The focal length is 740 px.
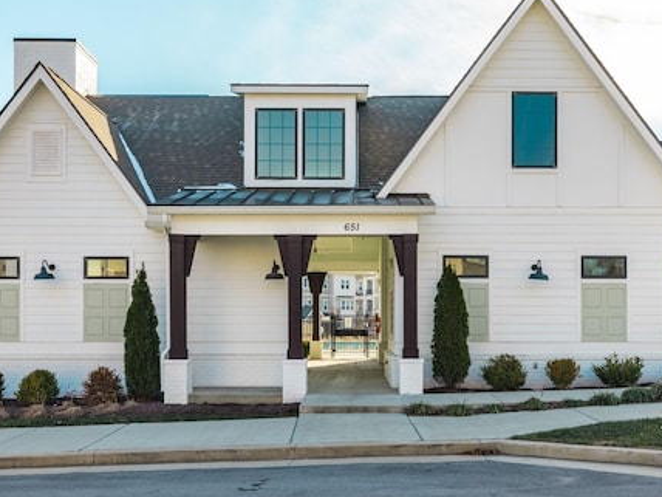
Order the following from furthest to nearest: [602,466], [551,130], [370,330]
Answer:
[370,330] → [551,130] → [602,466]

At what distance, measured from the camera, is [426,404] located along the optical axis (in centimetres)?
1281

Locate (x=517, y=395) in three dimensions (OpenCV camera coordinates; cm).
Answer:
(354, 279, 1399)

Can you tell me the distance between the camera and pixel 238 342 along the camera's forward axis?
16.2 meters

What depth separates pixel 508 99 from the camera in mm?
15478

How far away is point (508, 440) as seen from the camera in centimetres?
1015

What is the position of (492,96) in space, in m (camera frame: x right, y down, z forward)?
(3.43, -3.22, 15.48)

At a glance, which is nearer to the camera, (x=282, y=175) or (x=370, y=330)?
(x=282, y=175)

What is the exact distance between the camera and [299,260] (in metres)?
14.7

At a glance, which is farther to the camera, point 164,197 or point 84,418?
point 164,197

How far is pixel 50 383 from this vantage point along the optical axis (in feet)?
50.0

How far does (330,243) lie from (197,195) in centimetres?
406

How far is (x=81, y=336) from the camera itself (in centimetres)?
1605

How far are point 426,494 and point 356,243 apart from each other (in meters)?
11.3

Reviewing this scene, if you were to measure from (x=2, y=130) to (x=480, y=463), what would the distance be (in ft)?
39.3

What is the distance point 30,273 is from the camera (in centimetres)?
1612

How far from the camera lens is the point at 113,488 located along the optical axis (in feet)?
29.1

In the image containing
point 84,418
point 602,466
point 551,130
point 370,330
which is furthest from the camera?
point 370,330

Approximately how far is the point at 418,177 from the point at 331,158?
7.48 ft

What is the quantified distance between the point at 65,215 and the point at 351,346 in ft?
36.7

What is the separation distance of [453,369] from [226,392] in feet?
15.2

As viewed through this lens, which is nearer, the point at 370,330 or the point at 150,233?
the point at 150,233

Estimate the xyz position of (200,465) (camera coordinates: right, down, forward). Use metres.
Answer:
(-1.72, 2.87, 10.10)
